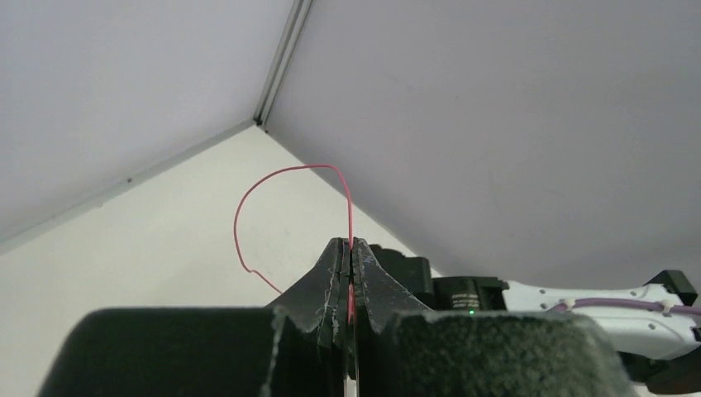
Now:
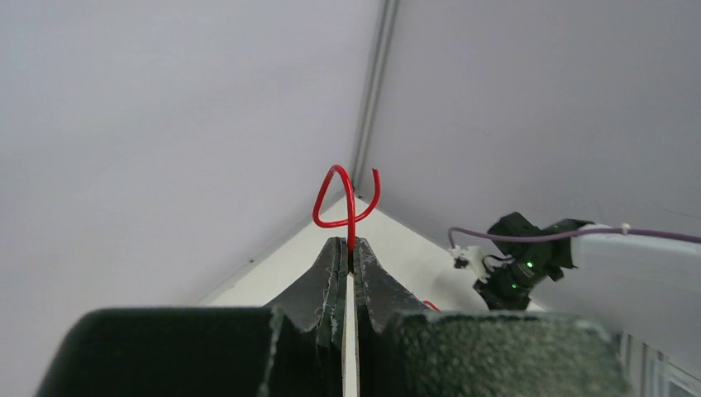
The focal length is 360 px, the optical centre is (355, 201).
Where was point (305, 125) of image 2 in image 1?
[219, 30]
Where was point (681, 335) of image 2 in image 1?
hidden
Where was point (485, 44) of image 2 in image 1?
out of view
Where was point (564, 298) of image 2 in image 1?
[445, 257]
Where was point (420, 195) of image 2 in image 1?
[331, 141]
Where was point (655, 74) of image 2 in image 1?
[564, 62]
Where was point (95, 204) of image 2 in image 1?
out of view
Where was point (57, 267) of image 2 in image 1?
out of view
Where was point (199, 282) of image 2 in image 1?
[54, 194]
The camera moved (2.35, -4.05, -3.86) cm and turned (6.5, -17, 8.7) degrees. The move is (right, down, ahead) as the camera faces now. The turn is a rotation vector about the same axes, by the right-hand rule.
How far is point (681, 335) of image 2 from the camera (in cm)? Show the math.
Same point in image 1: hidden, so can't triangulate
Depth by eye ~ 70.9 cm
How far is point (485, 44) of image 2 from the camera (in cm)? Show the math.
Same point in image 1: out of view, so can't triangulate
Depth by eye ~ 64.9 cm
